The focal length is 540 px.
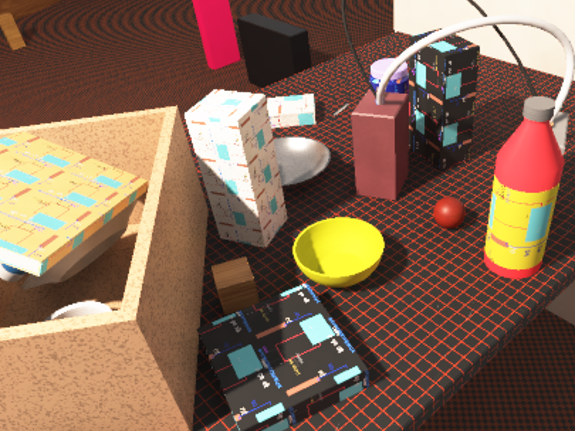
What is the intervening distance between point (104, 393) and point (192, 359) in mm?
118

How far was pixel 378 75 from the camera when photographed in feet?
2.983

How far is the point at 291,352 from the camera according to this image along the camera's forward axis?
1.807 feet

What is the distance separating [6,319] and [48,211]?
244mm

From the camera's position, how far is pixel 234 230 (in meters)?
0.747

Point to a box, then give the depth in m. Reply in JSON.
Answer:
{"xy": [442, 99], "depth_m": 0.761}

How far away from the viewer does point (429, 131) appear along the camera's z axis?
821mm

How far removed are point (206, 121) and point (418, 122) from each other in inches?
14.25

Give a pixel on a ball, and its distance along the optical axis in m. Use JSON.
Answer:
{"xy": [449, 211], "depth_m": 0.692}

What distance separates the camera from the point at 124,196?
61.1 centimetres

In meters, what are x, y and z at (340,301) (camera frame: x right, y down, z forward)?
(0.064, 0.104, 0.641)

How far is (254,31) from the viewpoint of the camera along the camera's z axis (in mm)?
2492

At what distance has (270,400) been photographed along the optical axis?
50.8 centimetres

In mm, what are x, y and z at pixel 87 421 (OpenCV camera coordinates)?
(-182, 189, 500)

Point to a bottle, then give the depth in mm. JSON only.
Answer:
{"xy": [524, 193], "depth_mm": 555}

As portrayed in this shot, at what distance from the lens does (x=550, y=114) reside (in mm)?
520
